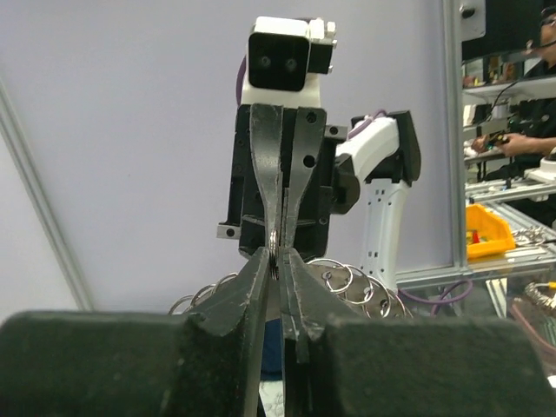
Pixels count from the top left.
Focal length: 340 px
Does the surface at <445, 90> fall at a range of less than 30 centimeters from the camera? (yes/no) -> no
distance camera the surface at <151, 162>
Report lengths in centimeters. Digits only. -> 82.6
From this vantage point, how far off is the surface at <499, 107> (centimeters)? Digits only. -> 89.2
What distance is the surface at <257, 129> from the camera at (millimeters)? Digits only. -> 212
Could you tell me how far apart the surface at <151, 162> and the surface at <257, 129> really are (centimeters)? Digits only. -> 68.8
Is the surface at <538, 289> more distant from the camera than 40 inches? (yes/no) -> no
